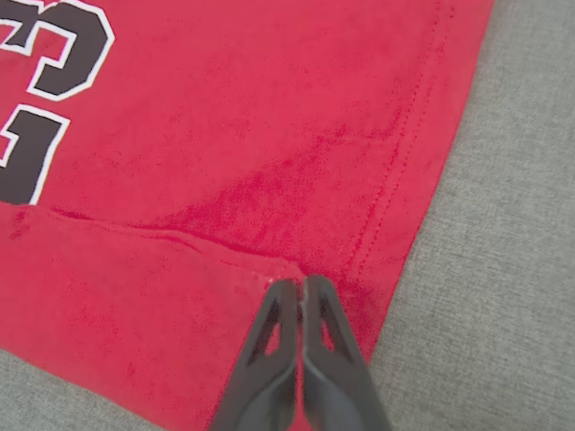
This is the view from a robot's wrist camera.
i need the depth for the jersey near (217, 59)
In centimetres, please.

about 17.6 centimetres

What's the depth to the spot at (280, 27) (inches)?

about 6.9 inches

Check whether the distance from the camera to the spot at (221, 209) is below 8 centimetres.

no

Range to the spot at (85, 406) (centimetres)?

about 15.6 centimetres

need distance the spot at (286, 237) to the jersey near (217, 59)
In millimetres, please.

about 73 millimetres

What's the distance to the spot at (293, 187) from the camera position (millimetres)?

about 155 millimetres

